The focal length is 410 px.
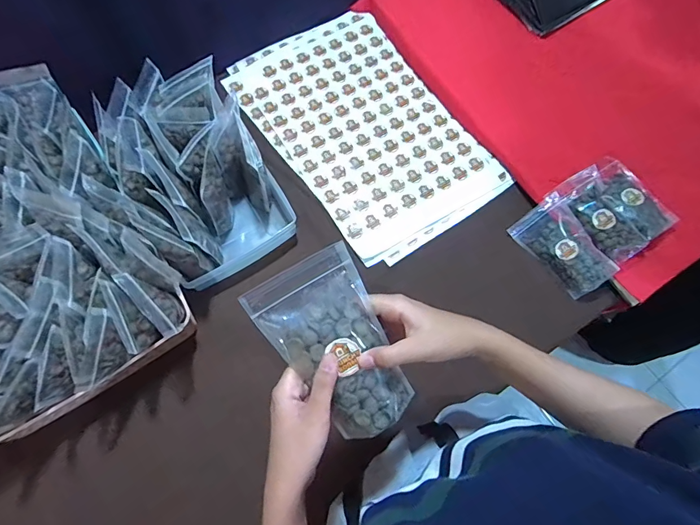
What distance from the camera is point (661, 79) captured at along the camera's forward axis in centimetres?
79.1

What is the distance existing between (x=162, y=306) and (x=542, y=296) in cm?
60.6

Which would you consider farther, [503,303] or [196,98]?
[503,303]

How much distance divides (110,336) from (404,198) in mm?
506

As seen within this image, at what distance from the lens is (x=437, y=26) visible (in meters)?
0.934

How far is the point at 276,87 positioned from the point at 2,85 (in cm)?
43.7

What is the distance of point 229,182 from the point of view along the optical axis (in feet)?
2.317

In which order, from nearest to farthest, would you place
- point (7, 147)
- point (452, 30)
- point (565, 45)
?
point (7, 147), point (565, 45), point (452, 30)

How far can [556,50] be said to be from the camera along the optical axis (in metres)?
0.843

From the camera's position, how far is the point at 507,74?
2.932 feet

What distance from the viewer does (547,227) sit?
0.708 meters

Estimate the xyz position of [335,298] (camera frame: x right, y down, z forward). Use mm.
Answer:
(-13, 33, 377)

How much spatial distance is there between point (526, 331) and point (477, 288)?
114 millimetres

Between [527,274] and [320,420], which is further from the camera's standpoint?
[527,274]

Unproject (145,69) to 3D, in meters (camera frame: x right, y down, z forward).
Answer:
(-0.318, -0.300, 0.648)

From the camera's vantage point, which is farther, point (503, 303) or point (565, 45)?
point (565, 45)

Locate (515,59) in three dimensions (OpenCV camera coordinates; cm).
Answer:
(35.3, -43.3, 88.0)

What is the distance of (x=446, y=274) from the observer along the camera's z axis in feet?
2.512

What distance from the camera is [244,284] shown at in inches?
27.91

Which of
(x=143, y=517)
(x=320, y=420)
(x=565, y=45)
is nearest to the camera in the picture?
(x=320, y=420)

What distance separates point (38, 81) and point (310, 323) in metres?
0.607

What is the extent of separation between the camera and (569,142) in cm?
87.1

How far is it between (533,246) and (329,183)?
0.378m
